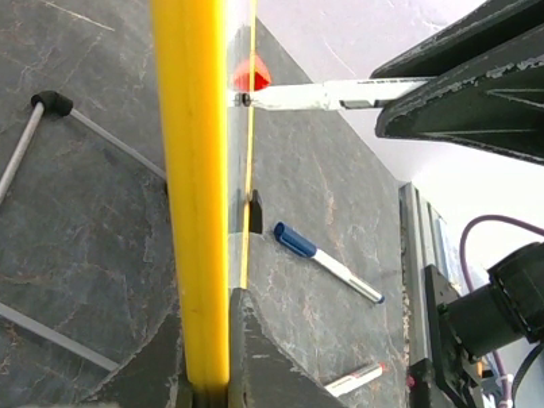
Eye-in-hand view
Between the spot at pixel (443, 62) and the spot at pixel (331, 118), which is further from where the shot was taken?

The spot at pixel (331, 118)

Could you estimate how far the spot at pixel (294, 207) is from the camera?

52.1 centimeters

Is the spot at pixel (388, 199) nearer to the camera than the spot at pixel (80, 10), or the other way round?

The spot at pixel (80, 10)

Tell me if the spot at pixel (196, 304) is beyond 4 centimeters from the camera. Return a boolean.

True

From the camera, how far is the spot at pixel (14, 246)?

25.6 centimeters

